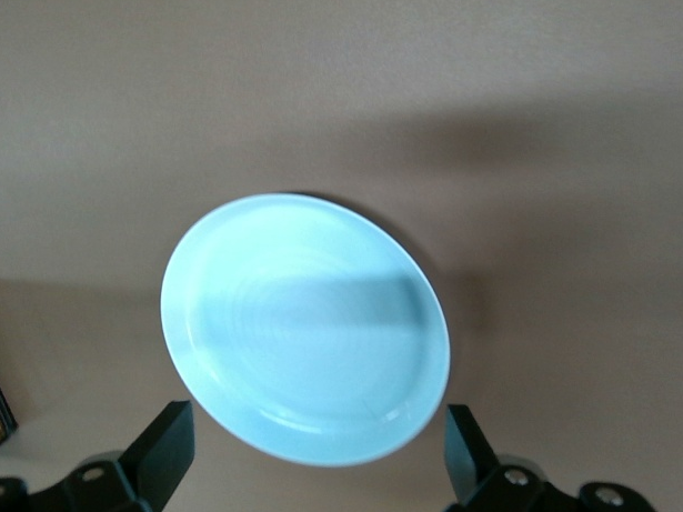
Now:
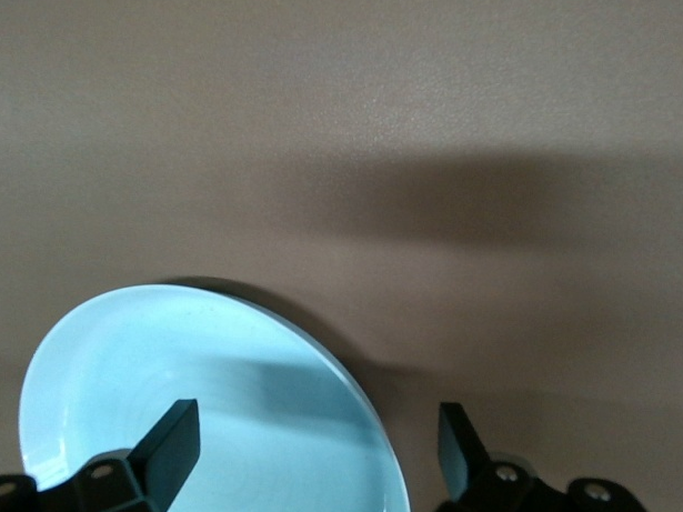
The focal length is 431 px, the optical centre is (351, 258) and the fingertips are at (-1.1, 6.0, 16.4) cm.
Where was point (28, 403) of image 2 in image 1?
[165, 298]
